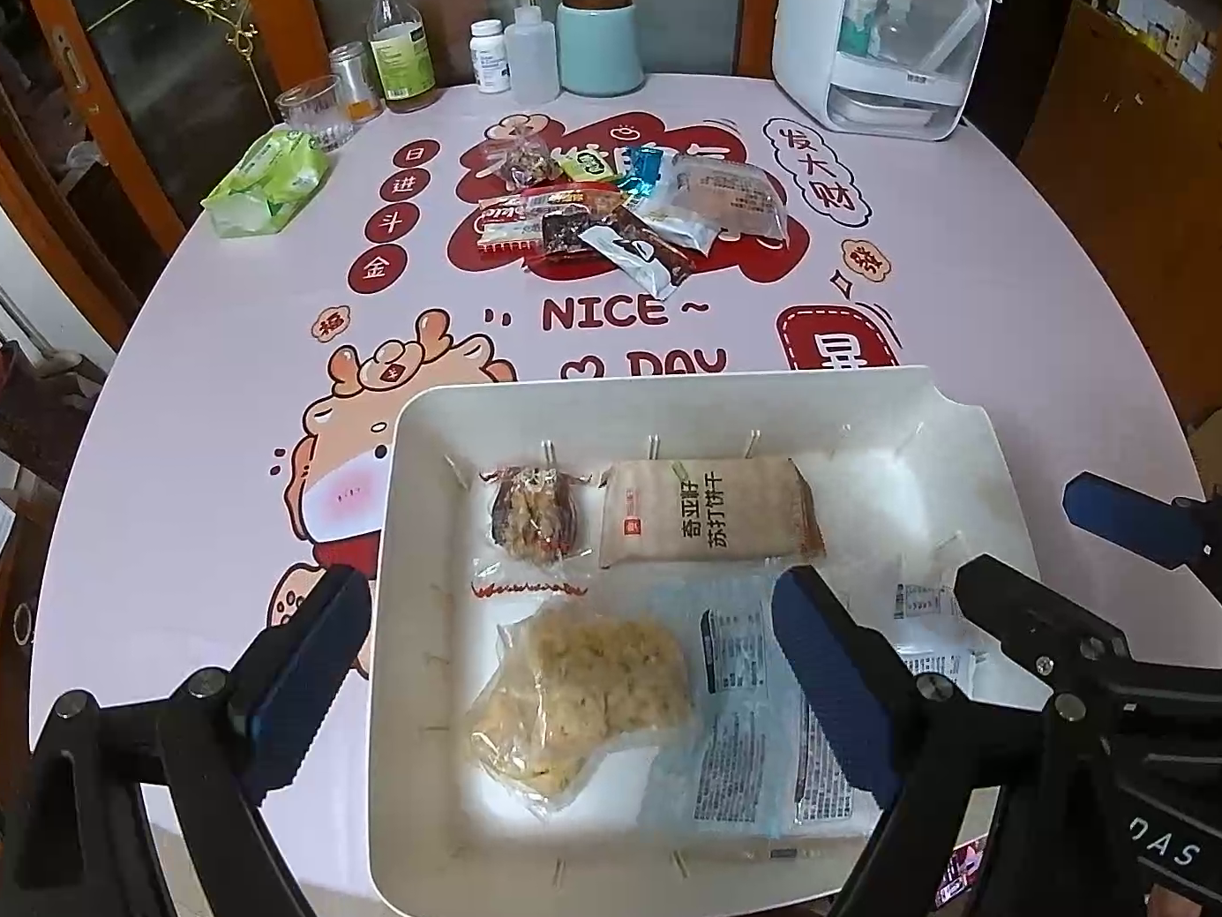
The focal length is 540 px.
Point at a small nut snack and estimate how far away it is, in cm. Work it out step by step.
Pixel: (535, 511)
Edges: (528, 467), (531, 590)
Size in pixels = sqrt((531 - 528)^2 + (590 - 467)^2) = 123 px
Real size ≈ 6.6 cm
Distance = focal length * real size / size in pixels = 540 * 6.6 / 123 = 29.0 cm
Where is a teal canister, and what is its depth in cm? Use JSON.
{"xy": [601, 43], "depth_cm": 52.9}
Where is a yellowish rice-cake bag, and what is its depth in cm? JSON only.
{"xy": [588, 692], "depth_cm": 20.8}
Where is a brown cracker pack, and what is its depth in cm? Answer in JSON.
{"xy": [711, 511], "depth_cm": 29.1}
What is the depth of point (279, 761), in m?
0.066
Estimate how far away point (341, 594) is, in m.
0.097
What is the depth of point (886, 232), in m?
0.438
